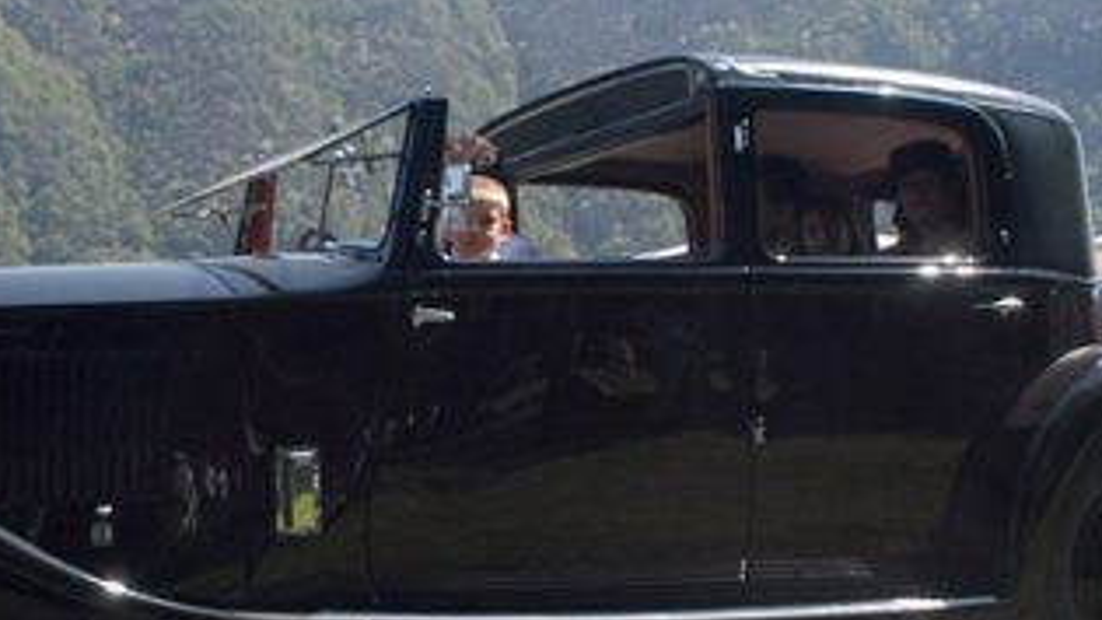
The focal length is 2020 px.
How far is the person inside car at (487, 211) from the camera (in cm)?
546.9
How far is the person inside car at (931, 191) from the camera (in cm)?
605.5
